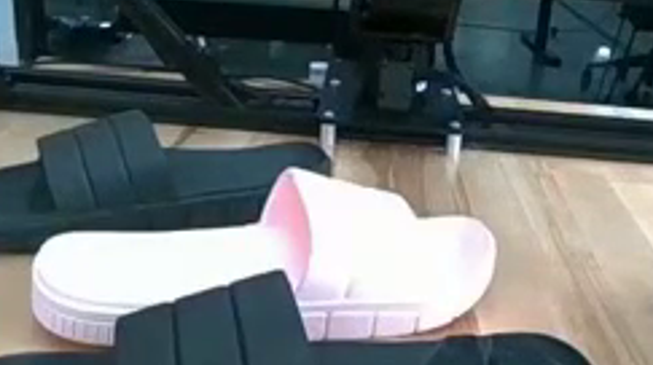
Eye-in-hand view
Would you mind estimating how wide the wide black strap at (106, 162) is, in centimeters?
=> 6.8
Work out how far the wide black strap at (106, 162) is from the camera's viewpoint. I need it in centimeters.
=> 51.8
